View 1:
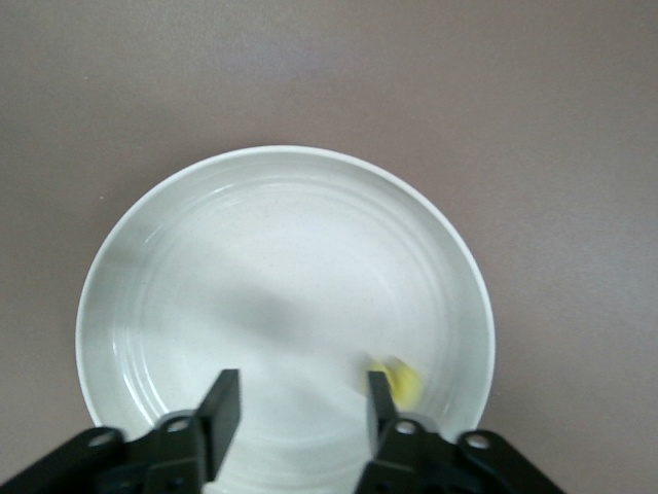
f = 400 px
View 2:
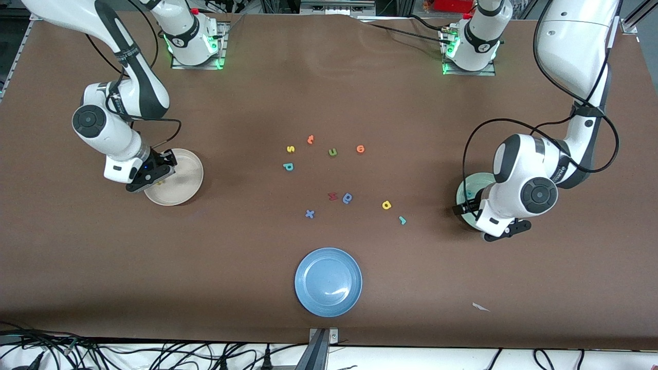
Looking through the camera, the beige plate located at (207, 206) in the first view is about 0.192 m away.
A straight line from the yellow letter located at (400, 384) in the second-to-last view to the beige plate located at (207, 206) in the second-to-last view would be 0.135 m long.
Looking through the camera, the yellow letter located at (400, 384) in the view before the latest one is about 0.210 m away.
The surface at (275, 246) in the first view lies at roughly 0.201 m from the camera.
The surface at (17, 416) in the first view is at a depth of 0.220 m.
